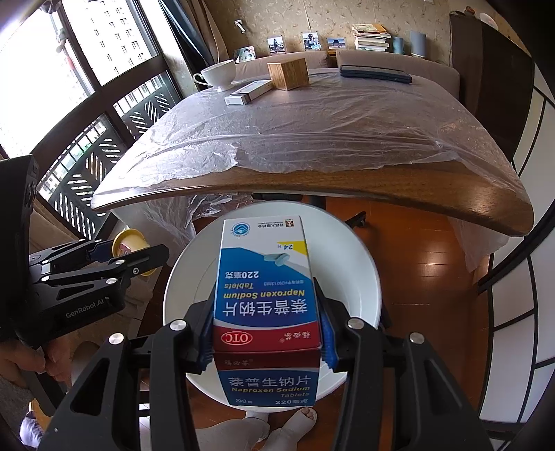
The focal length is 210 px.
What depth would a depth sensor at the camera report for pixel (x=151, y=85)? Use a full sentence.
Pixel (x=151, y=85) has a depth from the camera of 45.8 in.
Q: distance between pixel (x=423, y=293) and the glossy cardboard medicine box at (x=265, y=277)? Use a full sentence.
The distance separating pixel (x=423, y=293) and the glossy cardboard medicine box at (x=265, y=277) is roughly 40.1 in.
Depth estimate for the glossy cardboard medicine box at (x=265, y=277), please. Use a full sentence.
The z-distance from the camera to the glossy cardboard medicine box at (x=265, y=277) is 3.8 in.
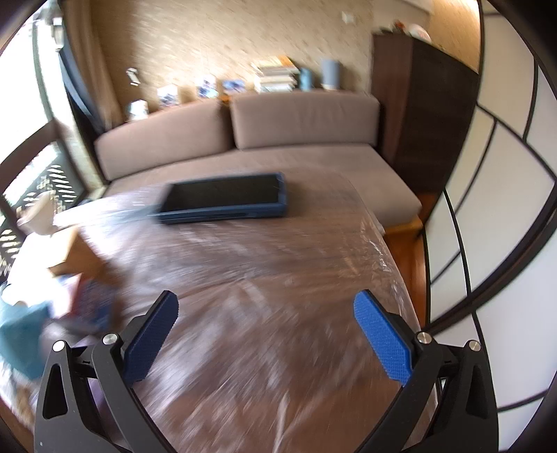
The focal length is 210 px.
What depth would a depth sensor at the camera report for the dark tablet at (x=226, y=202)? Use a full sentence.
The dark tablet at (x=226, y=202) has a depth from the camera of 8.5 in.
Q: distance between pixel (x=242, y=56) and the dark tablet at (x=226, y=202)? Use a full sentence.
The distance separating pixel (x=242, y=56) and the dark tablet at (x=226, y=202) is roughly 56.2 in.
Depth estimate for pixel (x=413, y=317), please. Use a full sentence.
The z-distance from the camera to pixel (x=413, y=317) is 5.1 in.
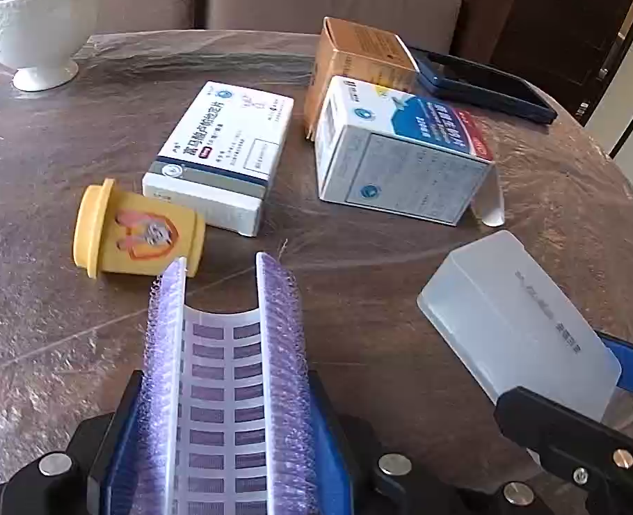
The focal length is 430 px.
What depth would a depth sensor at the camera report for the yellow cap-like cup at (x=140, y=237)? Use a full sentence.
The yellow cap-like cup at (x=140, y=237) has a depth from the camera of 5.3 in.
Q: distance between the opened blue-and-white carton at (x=401, y=150) and the white teacup at (x=32, y=21)? Use a full sentence.
The distance separating the opened blue-and-white carton at (x=401, y=150) and the white teacup at (x=32, y=21) is roughly 8.0 in.
Depth estimate for the brown box at (x=355, y=56), please. Use a full sentence.
The z-distance from the camera to the brown box at (x=355, y=56) is 7.6 in.
